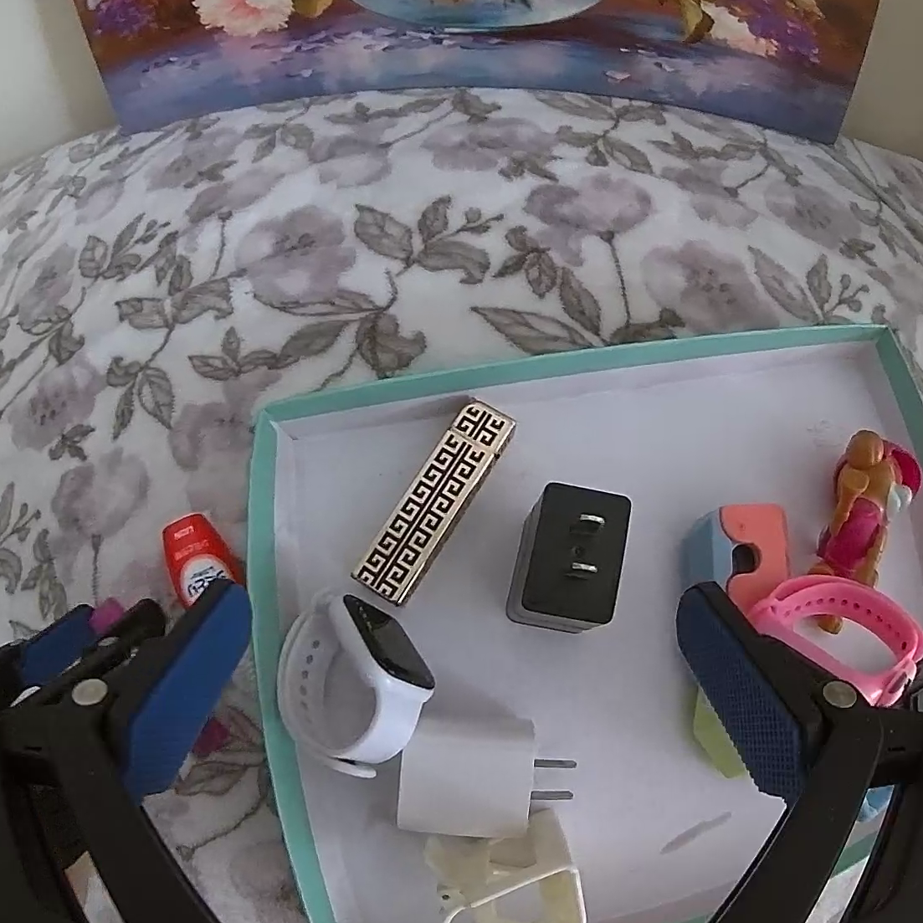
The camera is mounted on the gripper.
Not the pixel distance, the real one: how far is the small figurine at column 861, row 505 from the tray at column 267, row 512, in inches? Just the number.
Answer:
8.9
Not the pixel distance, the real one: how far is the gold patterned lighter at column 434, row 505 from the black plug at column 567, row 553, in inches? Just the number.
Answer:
2.3
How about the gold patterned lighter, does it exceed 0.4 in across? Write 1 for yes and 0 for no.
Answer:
1
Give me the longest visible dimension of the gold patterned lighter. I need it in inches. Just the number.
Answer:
3.2
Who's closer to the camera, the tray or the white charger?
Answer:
white charger
